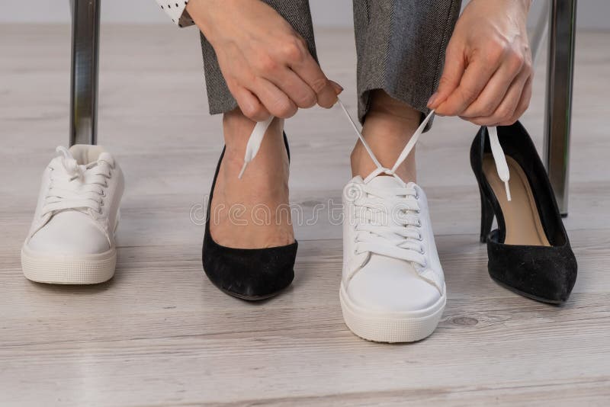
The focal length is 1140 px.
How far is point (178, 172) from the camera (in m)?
1.56
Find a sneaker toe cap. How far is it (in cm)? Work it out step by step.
Position in the image: (391, 290)
Endpoints: (348, 286), (440, 294)
Apparent span = √((440 − 348)² + (294 − 286)²) = 92 px
Real span ≈ 9.0 cm
Distance = focal length × real span / apparent span = 1140 × 9.0 / 92 = 111.5 cm
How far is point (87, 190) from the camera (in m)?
1.24
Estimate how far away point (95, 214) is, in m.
1.23
